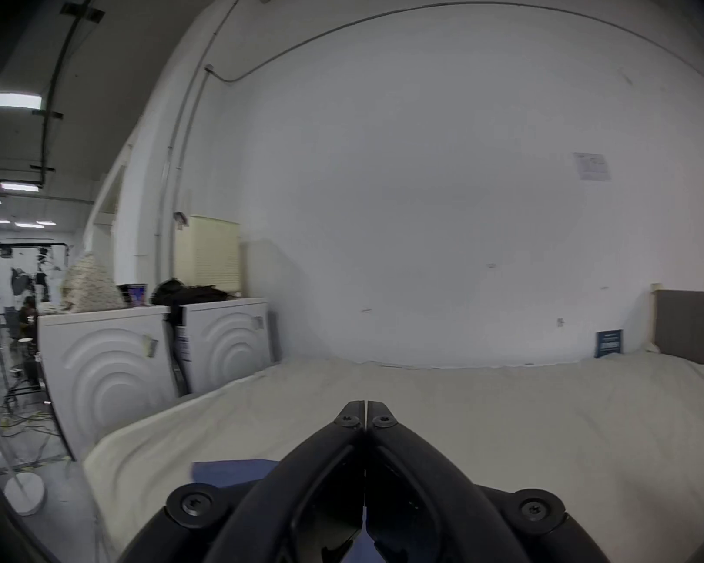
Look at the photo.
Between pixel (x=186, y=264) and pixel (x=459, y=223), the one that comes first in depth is pixel (x=459, y=223).
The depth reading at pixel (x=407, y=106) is 1025 millimeters.
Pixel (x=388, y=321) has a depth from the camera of 1079 millimeters.
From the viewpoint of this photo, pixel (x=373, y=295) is 1104 millimeters away.
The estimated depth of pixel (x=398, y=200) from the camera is 1052 millimeters.
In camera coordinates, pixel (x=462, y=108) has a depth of 927 millimeters.
